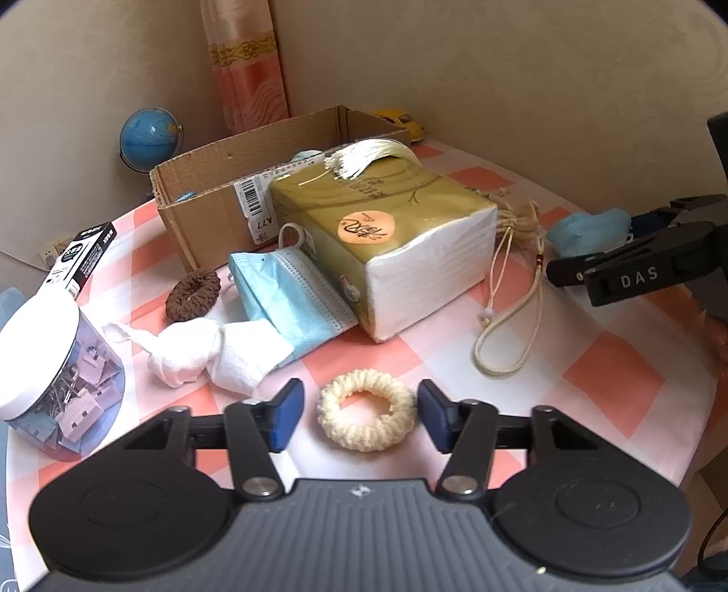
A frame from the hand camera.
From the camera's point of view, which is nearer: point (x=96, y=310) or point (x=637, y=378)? Point (x=637, y=378)
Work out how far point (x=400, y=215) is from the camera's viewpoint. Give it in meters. 0.175 m
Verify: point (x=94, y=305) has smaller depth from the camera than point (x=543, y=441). No
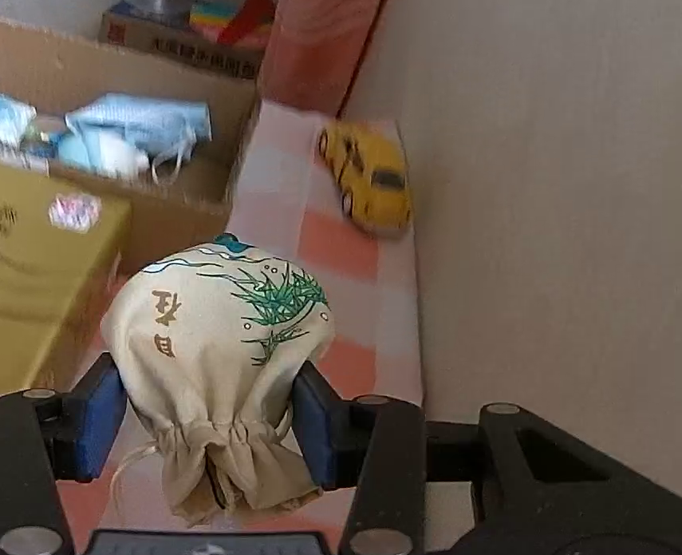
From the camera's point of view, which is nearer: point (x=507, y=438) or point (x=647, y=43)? Point (x=507, y=438)
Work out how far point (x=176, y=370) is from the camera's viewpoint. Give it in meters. 0.121 m
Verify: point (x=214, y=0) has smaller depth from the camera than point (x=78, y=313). No
